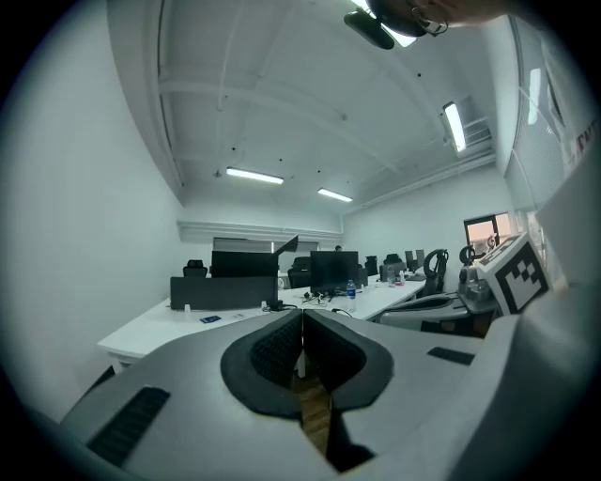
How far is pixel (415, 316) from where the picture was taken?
Depth: 11.5 cm.

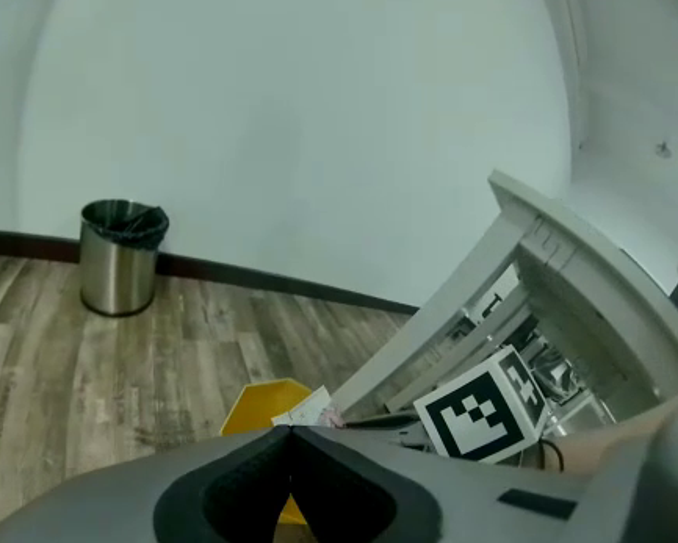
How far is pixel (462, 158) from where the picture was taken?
Depth: 133.5 cm.

